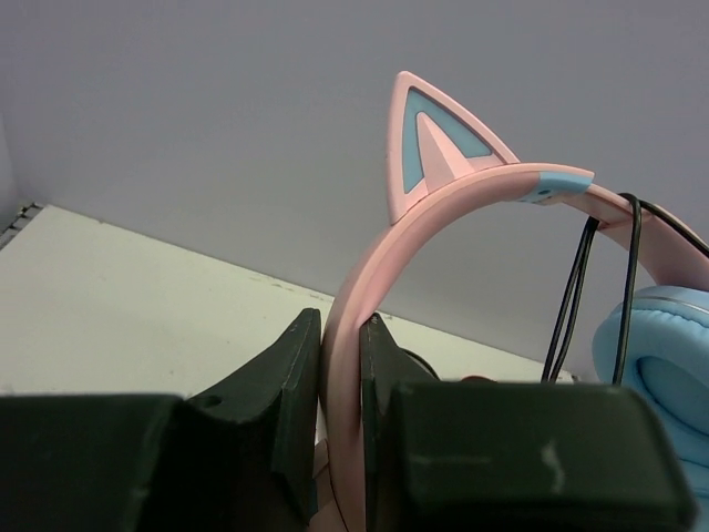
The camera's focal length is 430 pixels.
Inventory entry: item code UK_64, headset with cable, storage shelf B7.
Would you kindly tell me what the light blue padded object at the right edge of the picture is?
It is a cushioned ear cup of a pair of headphones.
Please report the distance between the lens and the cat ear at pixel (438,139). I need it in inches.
5.7 inches.
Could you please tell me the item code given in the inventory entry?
UK_64
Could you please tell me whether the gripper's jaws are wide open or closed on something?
Closed on something
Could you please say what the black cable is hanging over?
The black cable is hanging over the pink headband of the headphones.
